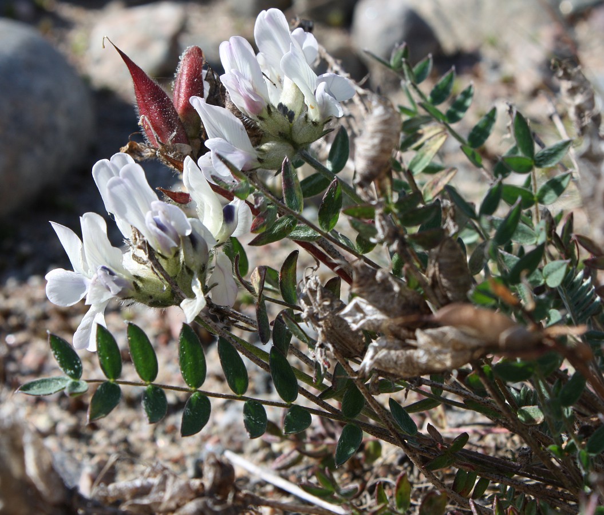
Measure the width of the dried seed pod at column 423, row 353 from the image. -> 5 millimeters.
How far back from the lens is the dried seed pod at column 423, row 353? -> 126 millimeters.
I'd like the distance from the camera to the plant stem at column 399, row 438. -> 149 millimeters.
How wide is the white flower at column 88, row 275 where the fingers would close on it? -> 12 millimeters.
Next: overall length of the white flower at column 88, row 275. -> 19 millimeters.
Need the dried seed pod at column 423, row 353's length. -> 15 millimeters.
